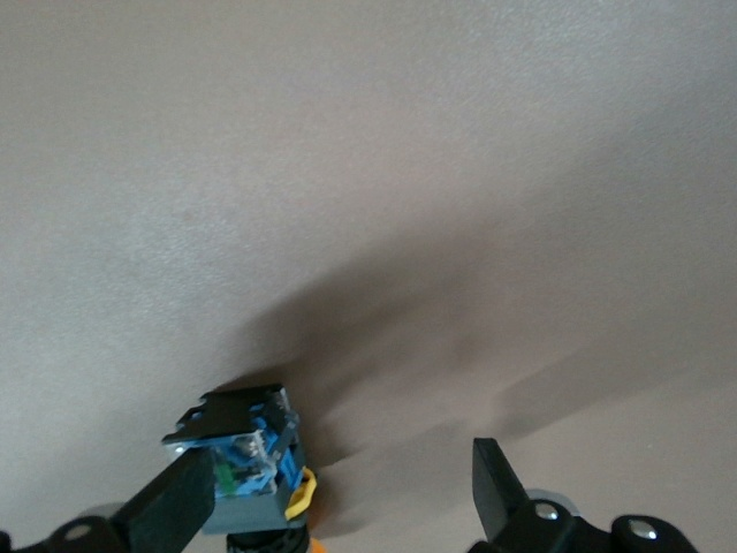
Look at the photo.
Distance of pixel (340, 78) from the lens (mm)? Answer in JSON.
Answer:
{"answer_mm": 127}
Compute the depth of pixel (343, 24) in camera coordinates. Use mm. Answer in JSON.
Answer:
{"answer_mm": 123}
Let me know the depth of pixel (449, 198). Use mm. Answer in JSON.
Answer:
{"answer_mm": 136}
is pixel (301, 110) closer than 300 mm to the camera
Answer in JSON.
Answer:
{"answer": true}
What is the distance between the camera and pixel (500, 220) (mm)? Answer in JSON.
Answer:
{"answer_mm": 137}
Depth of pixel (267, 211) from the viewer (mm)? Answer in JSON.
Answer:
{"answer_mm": 141}
